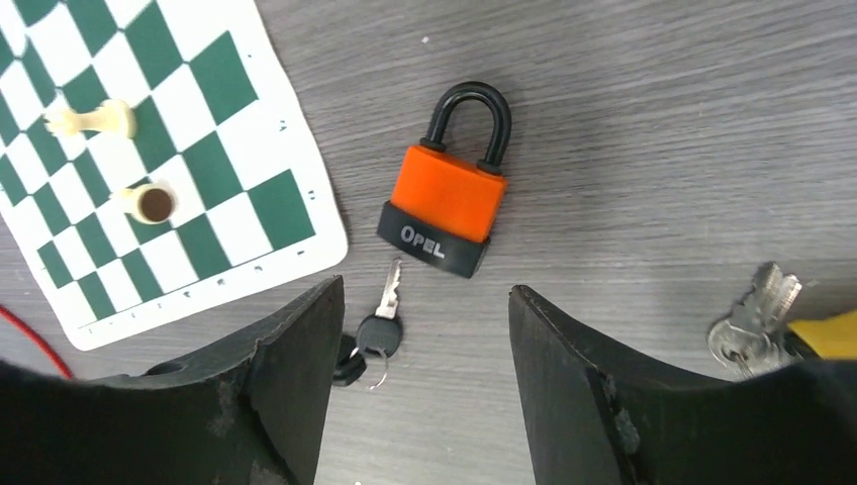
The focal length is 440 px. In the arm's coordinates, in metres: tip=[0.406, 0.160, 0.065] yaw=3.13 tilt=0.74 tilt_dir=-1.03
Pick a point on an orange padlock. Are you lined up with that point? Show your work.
Orange padlock: pixel (445, 202)
Going straight down, the gripper lands at: (455, 268)
Gap right in the image ≈ -0.005 m
Gap up in the image ≈ 0.027 m
Image right, in the arm's axes = (cos(yaw), sin(yaw)) = (cos(3.13), sin(3.13)) = (-1.000, 0.012)
Image up, in the arm's axes = (-sin(yaw), cos(yaw)) = (-0.012, -1.000)
Move = gap right · image right + gap up · image up = -0.005 · (-1.000, 0.012) + 0.027 · (-0.012, -1.000) = (0.005, -0.027) m
New position = tip + move = (0.406, 0.160) + (0.005, -0.027) = (0.411, 0.133) m
Length of the move = √(0.005² + (-0.027)²) = 0.027 m
Lined up (within 0.02 m)? 0.027 ≥ 0.02, so no
